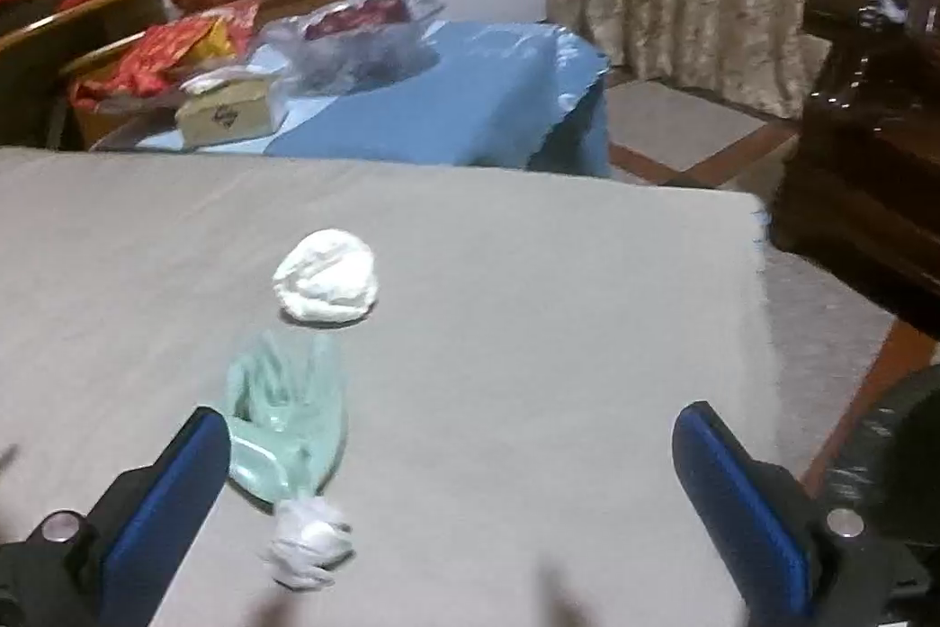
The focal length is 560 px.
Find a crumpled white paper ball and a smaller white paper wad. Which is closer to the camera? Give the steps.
Crumpled white paper ball: at (326, 277), depth ≈ 32.3 cm
Smaller white paper wad: at (308, 542), depth ≈ 19.1 cm
Depths: 19.1 < 32.3
Answer: smaller white paper wad
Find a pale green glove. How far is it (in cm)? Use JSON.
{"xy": [286, 414], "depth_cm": 25.2}
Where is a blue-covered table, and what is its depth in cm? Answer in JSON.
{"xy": [441, 106], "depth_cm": 63.2}
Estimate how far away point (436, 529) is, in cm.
22.0
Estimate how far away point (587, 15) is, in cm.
227.6
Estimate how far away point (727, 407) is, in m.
0.255
